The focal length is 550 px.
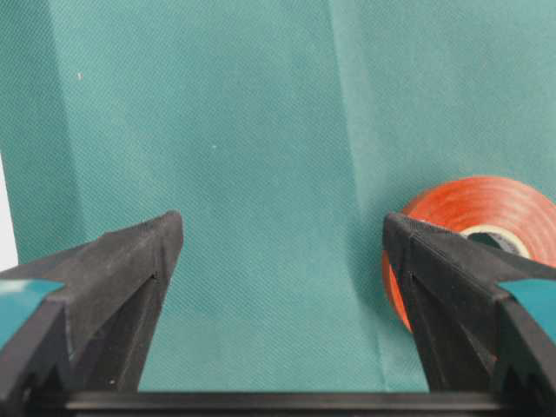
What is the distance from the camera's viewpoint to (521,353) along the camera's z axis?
0.295 feet

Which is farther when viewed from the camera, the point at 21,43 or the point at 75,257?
the point at 21,43

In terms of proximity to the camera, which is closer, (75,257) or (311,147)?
(75,257)

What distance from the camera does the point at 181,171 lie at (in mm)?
235

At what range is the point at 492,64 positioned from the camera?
9.23 inches

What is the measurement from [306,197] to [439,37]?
8.8 centimetres

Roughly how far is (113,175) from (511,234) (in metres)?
0.16

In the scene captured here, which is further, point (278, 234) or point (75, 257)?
point (278, 234)

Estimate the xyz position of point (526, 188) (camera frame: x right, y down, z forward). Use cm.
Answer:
(10.1, -0.6, 21.6)

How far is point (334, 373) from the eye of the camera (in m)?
0.23

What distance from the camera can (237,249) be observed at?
0.23 metres

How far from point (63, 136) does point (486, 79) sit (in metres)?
0.18

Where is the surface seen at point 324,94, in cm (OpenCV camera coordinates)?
(2.4, -4.7, 23.5)

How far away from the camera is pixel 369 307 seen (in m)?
0.23

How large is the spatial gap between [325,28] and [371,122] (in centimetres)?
4.5

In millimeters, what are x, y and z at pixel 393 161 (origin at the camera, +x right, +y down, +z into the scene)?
(53, -18, 235)

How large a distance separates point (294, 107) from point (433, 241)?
4.66 inches

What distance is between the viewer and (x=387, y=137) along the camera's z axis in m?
0.23

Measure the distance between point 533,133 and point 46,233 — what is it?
0.693 feet

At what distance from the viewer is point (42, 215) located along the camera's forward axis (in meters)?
0.23

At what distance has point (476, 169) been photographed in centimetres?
23.4
